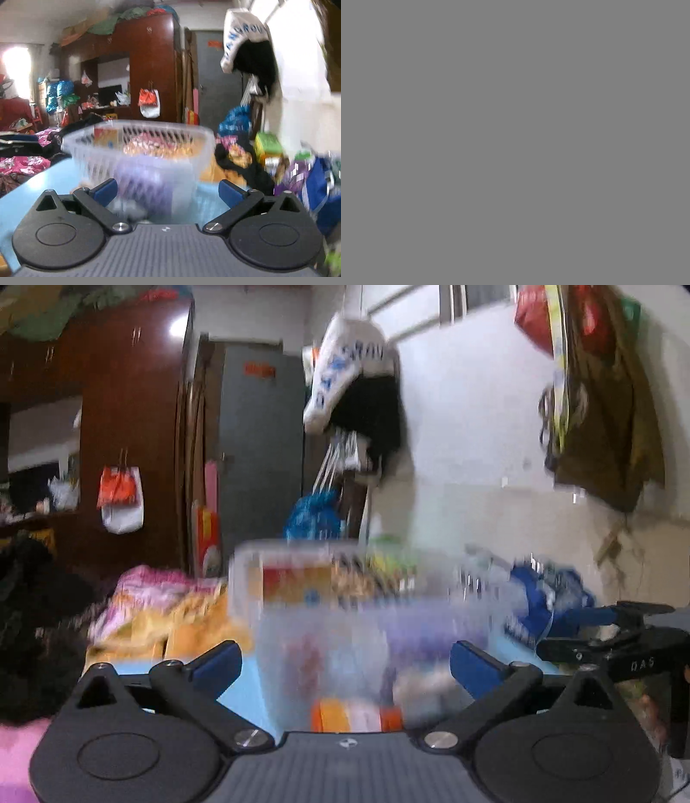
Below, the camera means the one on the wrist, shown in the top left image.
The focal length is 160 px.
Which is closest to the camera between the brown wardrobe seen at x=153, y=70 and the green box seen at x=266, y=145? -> green box
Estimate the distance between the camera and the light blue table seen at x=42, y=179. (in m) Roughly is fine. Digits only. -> 0.4
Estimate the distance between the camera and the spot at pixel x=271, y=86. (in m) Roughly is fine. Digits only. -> 1.1
